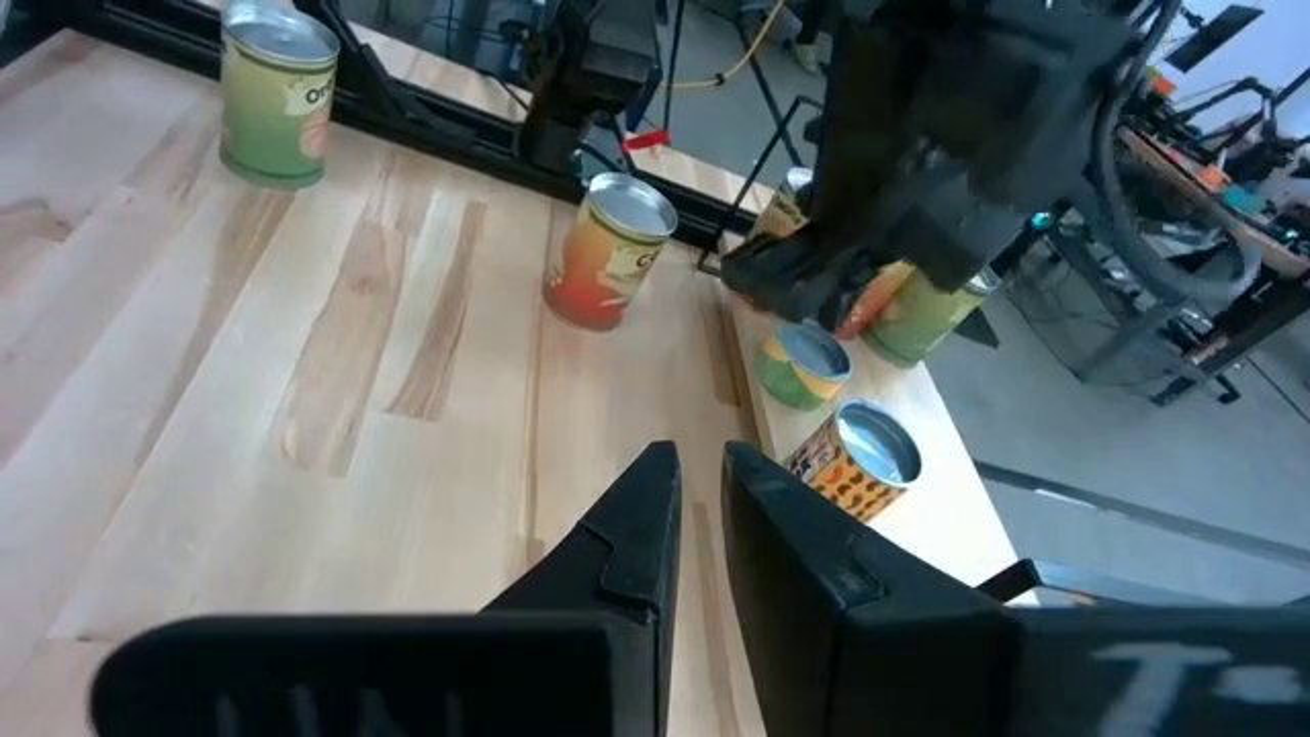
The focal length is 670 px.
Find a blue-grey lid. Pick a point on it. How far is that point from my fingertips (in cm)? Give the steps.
Where the fingertips would meet: at (714, 478), depth ≈ 10.9 cm
Blue-grey lid: at (881, 447), depth ≈ 40.1 cm
Ahead = object depth − fingertip depth = 40.1 − 10.9 = 29.2 cm
Right of the fingertips ≈ 12.9 cm
Down from the fingertips ≈ 3.1 cm
Total distance = √(ahead² + right² + down²) = √(29.2² + 12.9² + 3.1²) = 32.1 cm
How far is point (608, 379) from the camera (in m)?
0.48
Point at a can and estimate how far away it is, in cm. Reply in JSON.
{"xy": [279, 48], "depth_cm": 41.6}
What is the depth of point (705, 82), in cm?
325.9
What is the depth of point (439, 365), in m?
0.43
